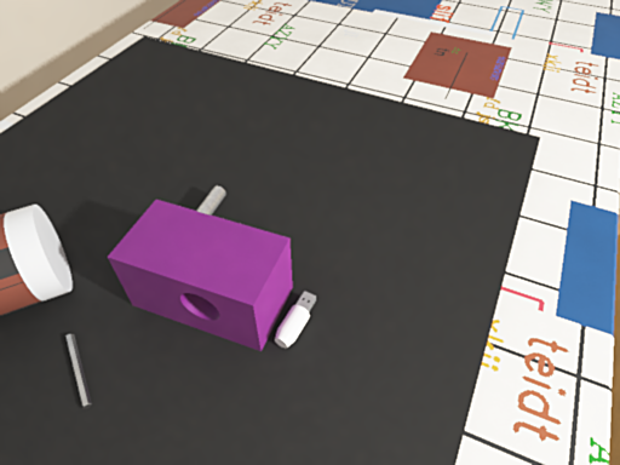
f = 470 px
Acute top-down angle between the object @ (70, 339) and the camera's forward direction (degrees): 29°
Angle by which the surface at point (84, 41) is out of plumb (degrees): 0°
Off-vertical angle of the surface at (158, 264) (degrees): 90°
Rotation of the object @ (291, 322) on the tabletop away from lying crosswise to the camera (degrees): 62°
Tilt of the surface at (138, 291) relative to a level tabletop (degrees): 90°
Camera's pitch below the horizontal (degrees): 49°
